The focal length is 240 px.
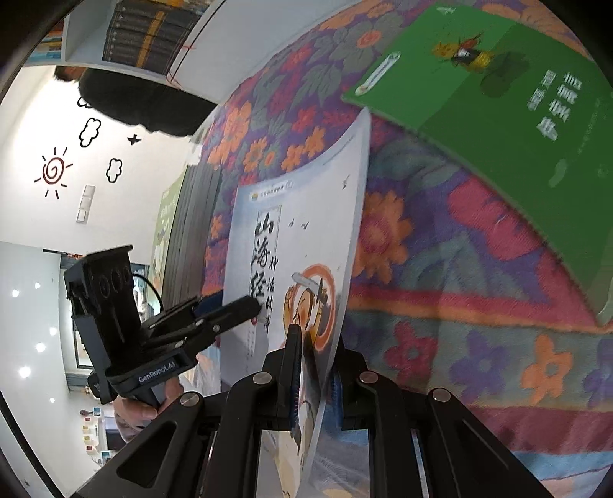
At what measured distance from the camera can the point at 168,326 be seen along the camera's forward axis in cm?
19.1

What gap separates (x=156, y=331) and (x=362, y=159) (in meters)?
0.213

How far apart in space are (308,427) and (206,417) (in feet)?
0.203

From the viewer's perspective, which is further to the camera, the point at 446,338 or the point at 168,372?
the point at 168,372

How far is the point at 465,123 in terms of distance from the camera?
89 mm

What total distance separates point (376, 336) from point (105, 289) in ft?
0.652

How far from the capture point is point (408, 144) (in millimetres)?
120

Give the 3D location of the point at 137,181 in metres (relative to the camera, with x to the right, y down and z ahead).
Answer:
(-1.149, -0.611, 1.193)

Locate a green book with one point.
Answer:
(498, 134)

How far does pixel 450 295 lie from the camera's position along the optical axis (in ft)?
0.321

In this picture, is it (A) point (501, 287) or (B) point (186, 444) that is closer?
(B) point (186, 444)

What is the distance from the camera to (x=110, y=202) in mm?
1087

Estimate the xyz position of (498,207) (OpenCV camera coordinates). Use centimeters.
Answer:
(9.0, -3.1, 8.3)

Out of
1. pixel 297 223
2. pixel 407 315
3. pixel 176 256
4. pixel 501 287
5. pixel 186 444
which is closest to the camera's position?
pixel 186 444

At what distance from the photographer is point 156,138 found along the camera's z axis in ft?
4.002

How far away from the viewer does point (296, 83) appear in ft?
0.720

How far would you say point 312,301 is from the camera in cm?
13.6

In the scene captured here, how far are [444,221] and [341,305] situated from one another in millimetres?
67
